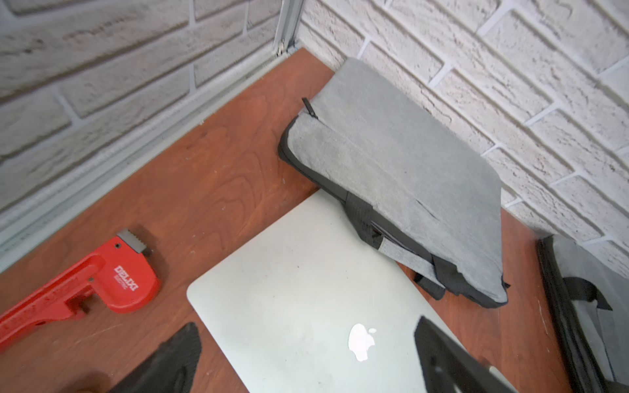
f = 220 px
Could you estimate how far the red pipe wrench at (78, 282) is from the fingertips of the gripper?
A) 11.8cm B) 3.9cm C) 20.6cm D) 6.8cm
C

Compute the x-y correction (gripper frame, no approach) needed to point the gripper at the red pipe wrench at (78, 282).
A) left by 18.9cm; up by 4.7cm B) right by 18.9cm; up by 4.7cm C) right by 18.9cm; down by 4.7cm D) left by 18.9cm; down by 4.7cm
D

